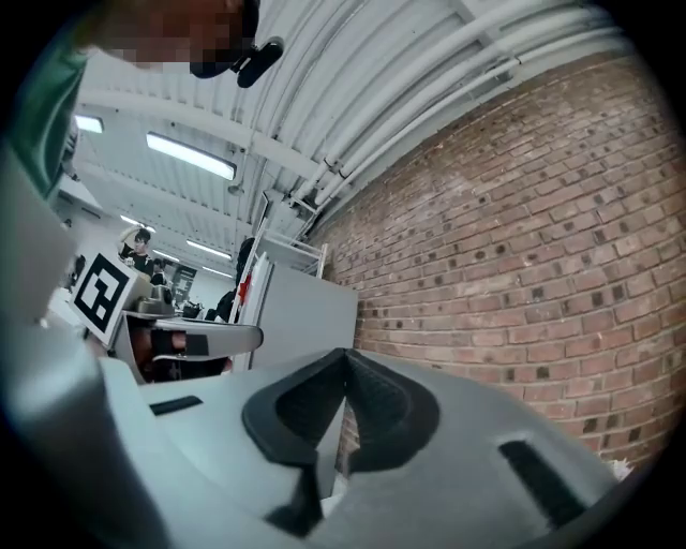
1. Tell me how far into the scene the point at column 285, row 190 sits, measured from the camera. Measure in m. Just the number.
2.04
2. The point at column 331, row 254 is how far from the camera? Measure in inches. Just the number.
60
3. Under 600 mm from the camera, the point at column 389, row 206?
No
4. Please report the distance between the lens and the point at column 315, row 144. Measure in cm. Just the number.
141
